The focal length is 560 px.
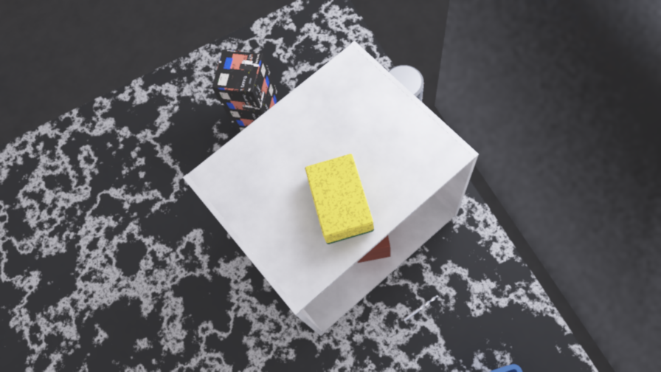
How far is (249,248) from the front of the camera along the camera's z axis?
698mm

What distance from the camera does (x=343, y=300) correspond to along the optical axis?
0.91 m

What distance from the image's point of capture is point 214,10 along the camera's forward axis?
2175 millimetres

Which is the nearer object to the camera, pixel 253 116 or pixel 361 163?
pixel 361 163

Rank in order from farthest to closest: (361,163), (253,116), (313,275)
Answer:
1. (253,116)
2. (361,163)
3. (313,275)

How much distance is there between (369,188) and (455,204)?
0.785 ft

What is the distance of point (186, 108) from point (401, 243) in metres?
0.48

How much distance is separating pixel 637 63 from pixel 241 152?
64.2cm

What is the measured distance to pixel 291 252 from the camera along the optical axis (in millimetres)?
691

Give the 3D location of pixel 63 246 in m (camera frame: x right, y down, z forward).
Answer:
(-0.475, 0.108, 0.998)

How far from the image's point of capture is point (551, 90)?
1172 millimetres

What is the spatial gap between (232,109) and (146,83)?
0.28m

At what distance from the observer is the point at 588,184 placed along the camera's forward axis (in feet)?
4.00

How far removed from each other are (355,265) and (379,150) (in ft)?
0.87

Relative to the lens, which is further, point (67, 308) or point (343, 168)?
point (67, 308)

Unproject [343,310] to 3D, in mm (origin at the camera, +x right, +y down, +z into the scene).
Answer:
(21, 200, 901)

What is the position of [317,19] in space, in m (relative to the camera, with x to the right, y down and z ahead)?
(-0.026, -0.331, 1.112)

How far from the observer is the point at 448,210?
3.085 feet

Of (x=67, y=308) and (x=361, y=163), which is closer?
(x=361, y=163)

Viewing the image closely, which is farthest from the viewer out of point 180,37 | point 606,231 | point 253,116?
point 180,37

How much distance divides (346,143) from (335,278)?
0.18 m

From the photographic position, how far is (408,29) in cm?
205.3

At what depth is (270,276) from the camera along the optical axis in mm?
682
